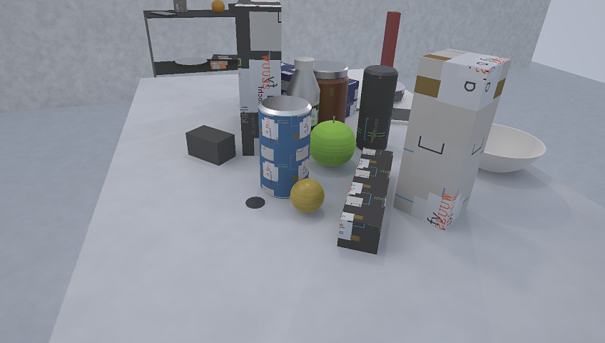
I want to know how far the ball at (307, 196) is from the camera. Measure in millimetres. 440
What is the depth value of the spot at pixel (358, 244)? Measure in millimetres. 403
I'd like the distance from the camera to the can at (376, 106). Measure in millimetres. 576
